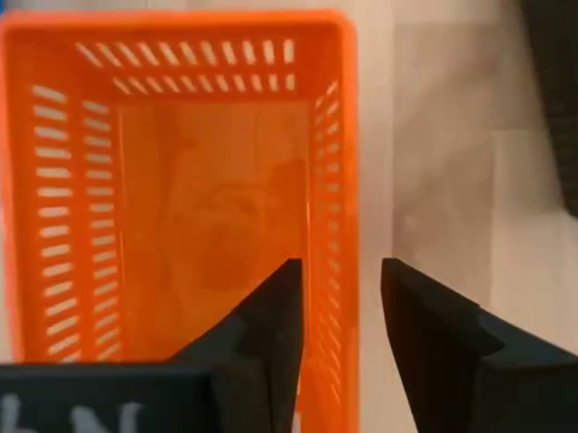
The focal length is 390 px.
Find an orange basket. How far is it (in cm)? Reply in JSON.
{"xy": [164, 181], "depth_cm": 17.6}
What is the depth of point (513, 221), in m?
0.185
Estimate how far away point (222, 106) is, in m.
0.175
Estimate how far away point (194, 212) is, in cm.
17.7
